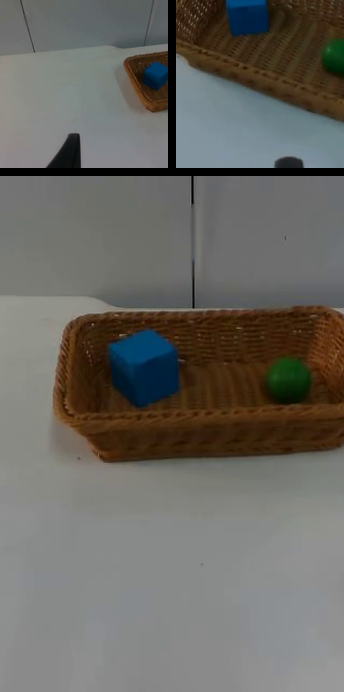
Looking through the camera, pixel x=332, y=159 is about twenty inches away.
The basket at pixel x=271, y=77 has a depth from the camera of twenty inches.
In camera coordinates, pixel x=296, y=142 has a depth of twenty-one inches.
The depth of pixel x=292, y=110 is twenty-two inches.
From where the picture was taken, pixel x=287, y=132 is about twenty-one inches away.
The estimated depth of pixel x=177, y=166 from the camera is twenty-one inches.
